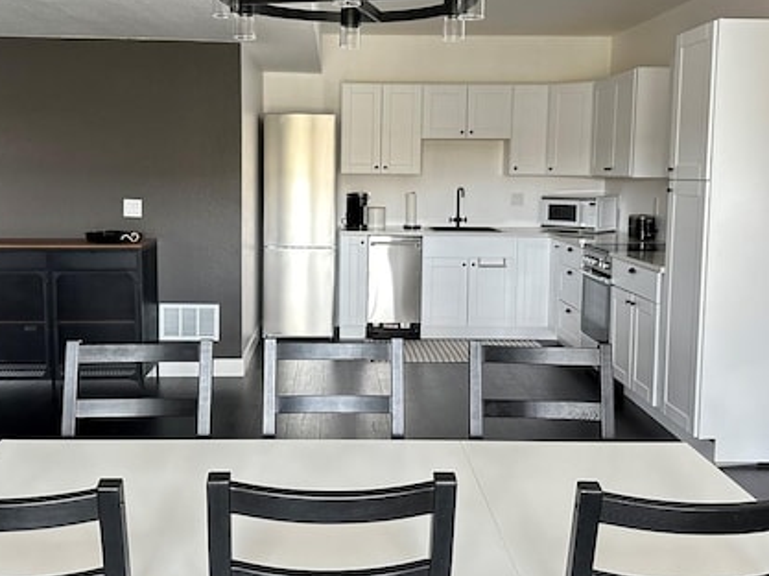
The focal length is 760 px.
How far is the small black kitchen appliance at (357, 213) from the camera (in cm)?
705.9
